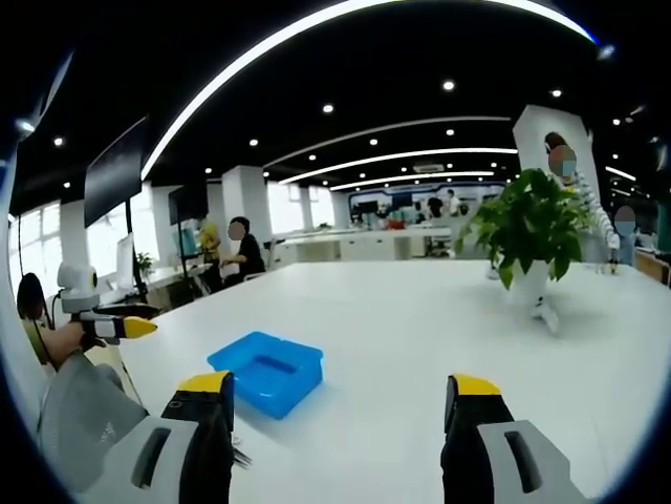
[request] Roughly how far is the surface at [477, 390] from the surface at [496, 274] in the actual scene (cm)? Digits only.
[reply] 74.4
[request] How far does the camera sit from the surface at [214, 356] (cm)? Digits only.
[reply] 31.6
[request] Tell me how far into the scene the surface at [199, 263] sits, measured from the camera. In cm, please. Digits only.
[reply] 219.6
[request] Estimate the true distance between the surface at [379, 127] and the surface at [199, 263]. In cm, please. Digits only.
[reply] 341.7
[request] Tell me the distance from the camera to the surface at [379, 127]. In cm, please. Digits only.
[reply] 318.2
[request] Check which of the surface at [477, 390] and the surface at [496, 274] is farther from the camera.
[reply] surface at [496, 274]
[request] I want the one farther from the camera, the surface at [402, 428] or the surface at [344, 342].
[reply] surface at [344, 342]
